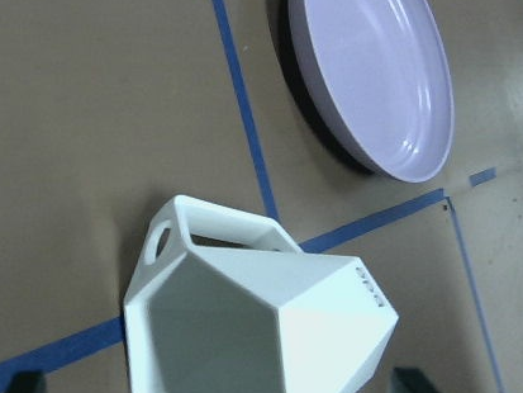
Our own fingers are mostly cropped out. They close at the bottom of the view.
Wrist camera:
- the plate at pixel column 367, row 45 side relative to gripper (left/right): right
- Wrist-cam up/down from the tool axis toward the plate: up
- forward distance from the gripper tips along the gripper's axis to the plate: 29 cm
